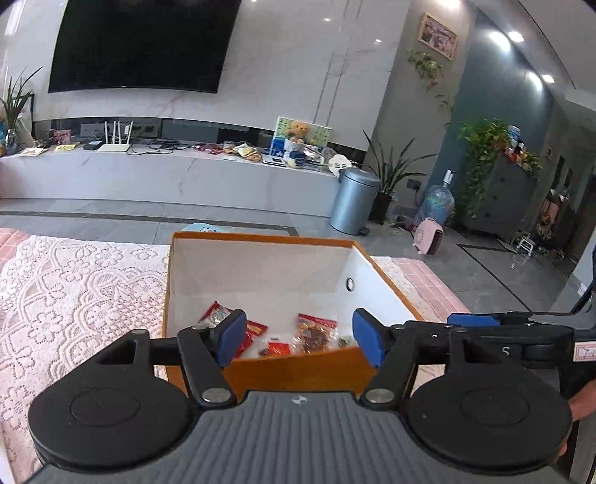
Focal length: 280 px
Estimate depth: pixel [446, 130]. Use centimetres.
209 cm

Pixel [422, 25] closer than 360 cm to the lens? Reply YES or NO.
YES

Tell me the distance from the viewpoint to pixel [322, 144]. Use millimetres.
1872 mm

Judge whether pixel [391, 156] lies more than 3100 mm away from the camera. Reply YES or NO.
NO

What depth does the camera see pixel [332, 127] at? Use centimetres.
185 cm

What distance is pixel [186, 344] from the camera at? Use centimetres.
8 cm

